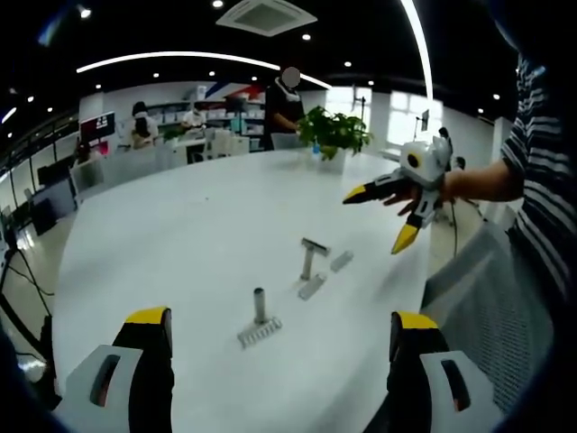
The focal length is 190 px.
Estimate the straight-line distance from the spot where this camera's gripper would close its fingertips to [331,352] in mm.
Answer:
115

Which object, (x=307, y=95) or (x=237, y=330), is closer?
(x=237, y=330)

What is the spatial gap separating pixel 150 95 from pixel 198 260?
4.937m

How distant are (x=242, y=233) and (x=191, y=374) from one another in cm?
28.6

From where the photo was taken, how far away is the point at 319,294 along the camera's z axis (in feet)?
0.836

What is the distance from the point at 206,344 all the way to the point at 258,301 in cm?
8.5

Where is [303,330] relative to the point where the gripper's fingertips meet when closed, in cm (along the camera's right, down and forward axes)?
(1.7, 6.9, 8.7)

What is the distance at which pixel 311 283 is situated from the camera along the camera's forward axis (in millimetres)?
273

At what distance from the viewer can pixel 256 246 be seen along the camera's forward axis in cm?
34.9

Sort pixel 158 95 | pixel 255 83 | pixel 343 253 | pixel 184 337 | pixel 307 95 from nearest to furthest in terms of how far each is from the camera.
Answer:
pixel 184 337
pixel 343 253
pixel 158 95
pixel 255 83
pixel 307 95

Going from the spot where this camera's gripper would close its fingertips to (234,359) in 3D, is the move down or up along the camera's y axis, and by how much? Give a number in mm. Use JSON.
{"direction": "down", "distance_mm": 88}

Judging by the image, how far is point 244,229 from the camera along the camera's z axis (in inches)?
15.71

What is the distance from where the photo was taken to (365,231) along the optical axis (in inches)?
16.24

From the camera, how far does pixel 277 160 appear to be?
1112 millimetres

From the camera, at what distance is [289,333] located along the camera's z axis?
0.199 meters

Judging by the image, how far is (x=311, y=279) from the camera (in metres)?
0.282

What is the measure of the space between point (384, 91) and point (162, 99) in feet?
17.536

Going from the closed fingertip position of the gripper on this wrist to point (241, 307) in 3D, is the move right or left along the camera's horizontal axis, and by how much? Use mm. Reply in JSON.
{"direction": "left", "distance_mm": 62}

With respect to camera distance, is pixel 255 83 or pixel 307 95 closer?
pixel 255 83

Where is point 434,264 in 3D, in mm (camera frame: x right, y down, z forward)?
(1426, 397, 1405)

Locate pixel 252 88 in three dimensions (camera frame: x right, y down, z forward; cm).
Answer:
(-91.8, -372.6, 428.3)

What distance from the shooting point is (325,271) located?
29.8cm

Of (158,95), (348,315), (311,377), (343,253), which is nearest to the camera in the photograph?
(311,377)

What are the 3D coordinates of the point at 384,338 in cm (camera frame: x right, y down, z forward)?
(12.3, 14.4, 18.4)

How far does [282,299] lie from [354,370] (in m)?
0.134

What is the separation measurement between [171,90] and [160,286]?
5.049 meters

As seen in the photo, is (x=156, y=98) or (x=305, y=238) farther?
(x=156, y=98)
